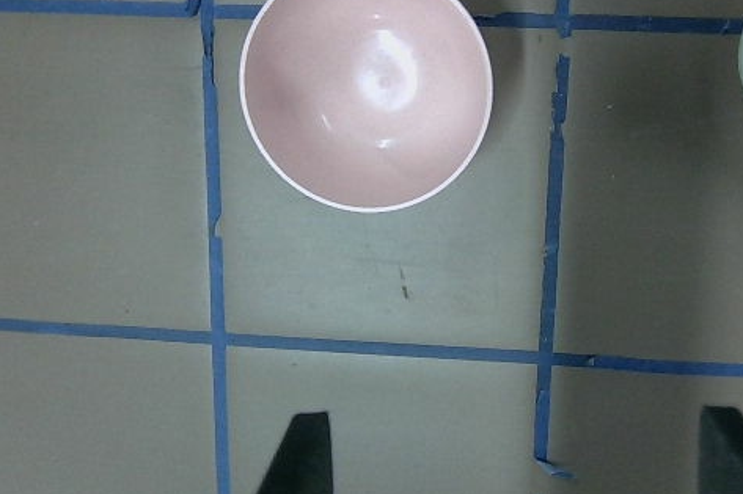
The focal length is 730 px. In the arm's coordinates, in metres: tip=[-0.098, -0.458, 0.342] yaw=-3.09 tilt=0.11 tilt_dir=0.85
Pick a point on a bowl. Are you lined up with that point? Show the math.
Bowl: at (365, 82)
Spot straight below the gripper: (511, 172)
Offset right in the image ≈ -0.097 m
Offset up in the image ≈ 0.062 m
Image right, in the arm's axes = (cos(yaw), sin(yaw)) = (cos(-3.09), sin(-3.09)) = (-0.999, -0.052)
Image up, in the arm's axes = (-sin(yaw), cos(yaw)) = (0.052, -0.999)
Move = offset right · image right + offset up · image up = -0.097 · (-0.999, -0.052) + 0.062 · (0.052, -0.999) = (0.100, -0.057) m
New position = tip + move = (-0.098, -0.458) + (0.100, -0.057) = (0.002, -0.515) m
Length of the move = √(0.100² + (-0.057)²) = 0.115 m
Lined up (within 0.02 m)? 0.115 ≥ 0.02, so no
